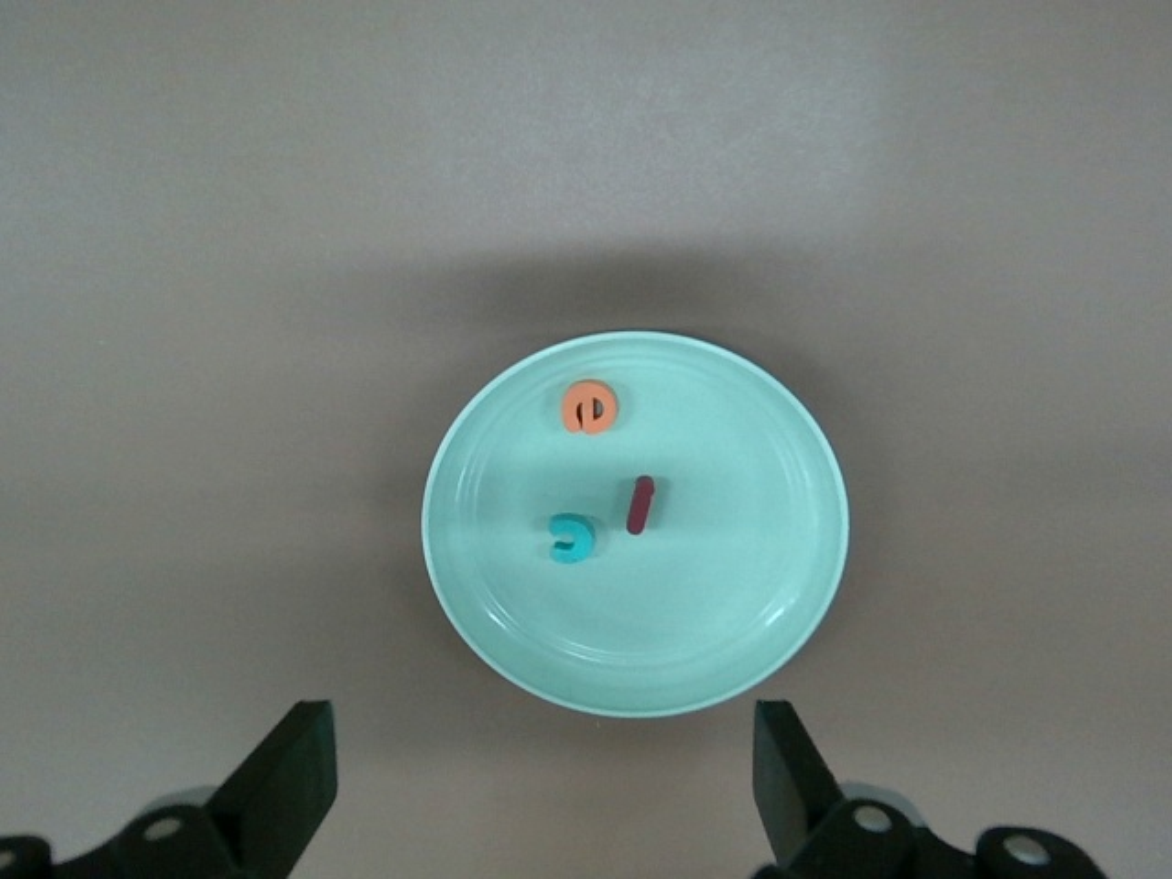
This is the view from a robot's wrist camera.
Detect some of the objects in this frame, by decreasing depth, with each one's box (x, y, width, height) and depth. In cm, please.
turquoise plate: [423, 331, 425, 385]; 35.4 cm
blue foam number: [549, 513, 46, 51]; 34.3 cm
red stick: [626, 474, 30, 61]; 33.8 cm
orange foam letter: [562, 379, 55, 55]; 32.4 cm

